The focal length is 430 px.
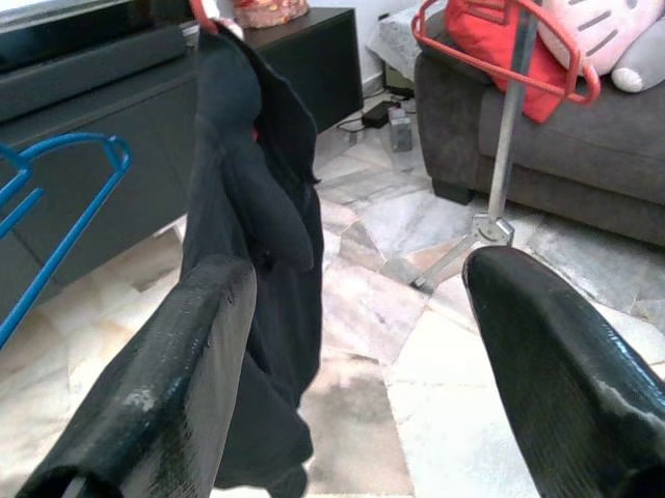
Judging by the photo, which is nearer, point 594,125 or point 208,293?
point 208,293

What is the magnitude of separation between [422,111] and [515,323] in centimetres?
126.9

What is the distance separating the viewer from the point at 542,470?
7.1cm

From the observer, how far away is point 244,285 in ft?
0.298

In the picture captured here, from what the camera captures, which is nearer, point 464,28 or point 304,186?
point 304,186

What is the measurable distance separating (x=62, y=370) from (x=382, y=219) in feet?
3.285

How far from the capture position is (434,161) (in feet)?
4.359

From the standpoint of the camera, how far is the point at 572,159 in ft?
3.274

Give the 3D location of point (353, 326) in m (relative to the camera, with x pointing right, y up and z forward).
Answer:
(0.039, -0.194, 1.065)

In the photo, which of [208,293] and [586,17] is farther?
[586,17]

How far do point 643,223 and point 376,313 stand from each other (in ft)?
2.201

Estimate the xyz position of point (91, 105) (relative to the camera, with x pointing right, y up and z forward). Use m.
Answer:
(-0.543, 0.319, 0.922)

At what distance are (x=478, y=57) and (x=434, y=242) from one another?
514 millimetres

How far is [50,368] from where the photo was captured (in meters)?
1.100

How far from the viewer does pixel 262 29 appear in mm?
1279

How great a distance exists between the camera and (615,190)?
3.208 feet

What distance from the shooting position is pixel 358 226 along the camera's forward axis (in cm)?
136.4

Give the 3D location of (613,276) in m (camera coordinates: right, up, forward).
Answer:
(0.703, -0.069, 1.074)

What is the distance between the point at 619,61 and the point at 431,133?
0.501 meters

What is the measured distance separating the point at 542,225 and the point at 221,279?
133.5 cm

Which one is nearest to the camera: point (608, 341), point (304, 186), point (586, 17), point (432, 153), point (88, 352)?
point (608, 341)

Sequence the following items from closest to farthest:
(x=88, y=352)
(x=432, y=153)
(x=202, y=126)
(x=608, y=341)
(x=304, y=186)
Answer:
(x=608, y=341) → (x=202, y=126) → (x=304, y=186) → (x=88, y=352) → (x=432, y=153)

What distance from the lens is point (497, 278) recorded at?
0.089 metres
